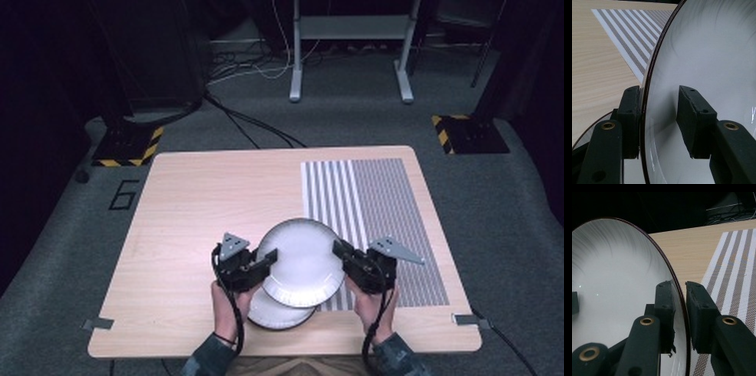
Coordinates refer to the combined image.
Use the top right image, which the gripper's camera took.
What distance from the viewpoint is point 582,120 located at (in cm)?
19.7

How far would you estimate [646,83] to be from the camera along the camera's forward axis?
0.080 m

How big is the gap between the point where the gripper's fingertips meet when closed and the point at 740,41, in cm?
8.3

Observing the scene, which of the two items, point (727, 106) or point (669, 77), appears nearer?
point (669, 77)

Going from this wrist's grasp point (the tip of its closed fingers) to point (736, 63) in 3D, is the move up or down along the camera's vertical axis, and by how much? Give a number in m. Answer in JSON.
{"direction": "up", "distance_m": 0.031}

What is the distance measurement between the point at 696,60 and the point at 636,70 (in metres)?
0.187

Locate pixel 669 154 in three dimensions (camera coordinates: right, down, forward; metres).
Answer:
(0.003, 0.036, 0.097)

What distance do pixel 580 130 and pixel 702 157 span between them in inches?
6.30

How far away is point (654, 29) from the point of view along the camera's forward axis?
1.359 ft

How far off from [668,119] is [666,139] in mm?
12

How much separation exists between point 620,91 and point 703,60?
0.157 meters

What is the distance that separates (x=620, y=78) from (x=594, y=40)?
111 millimetres

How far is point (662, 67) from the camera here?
9.4 centimetres

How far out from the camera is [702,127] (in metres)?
0.076

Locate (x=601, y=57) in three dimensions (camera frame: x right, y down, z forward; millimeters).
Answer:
(-110, -60, 281)

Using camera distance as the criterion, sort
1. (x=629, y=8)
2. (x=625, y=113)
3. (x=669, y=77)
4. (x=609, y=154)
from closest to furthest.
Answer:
1. (x=609, y=154)
2. (x=625, y=113)
3. (x=669, y=77)
4. (x=629, y=8)

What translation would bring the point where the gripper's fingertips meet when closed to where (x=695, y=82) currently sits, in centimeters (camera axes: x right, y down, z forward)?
(2.5, -1.3, 0.9)

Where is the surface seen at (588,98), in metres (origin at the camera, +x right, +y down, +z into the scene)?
(-0.105, 0.009, 0.219)

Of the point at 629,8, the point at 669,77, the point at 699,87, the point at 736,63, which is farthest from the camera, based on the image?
the point at 629,8

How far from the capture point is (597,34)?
1.061ft

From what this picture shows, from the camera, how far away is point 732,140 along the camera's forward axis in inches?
2.50

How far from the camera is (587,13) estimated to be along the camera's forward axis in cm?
36.6

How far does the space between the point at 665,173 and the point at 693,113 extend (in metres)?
0.040

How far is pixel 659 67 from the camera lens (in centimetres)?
9.3

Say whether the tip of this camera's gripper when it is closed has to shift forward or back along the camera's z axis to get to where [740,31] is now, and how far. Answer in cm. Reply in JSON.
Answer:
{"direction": "forward", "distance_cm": 2.1}

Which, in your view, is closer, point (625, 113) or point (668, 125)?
point (625, 113)

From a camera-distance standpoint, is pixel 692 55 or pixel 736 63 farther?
pixel 736 63
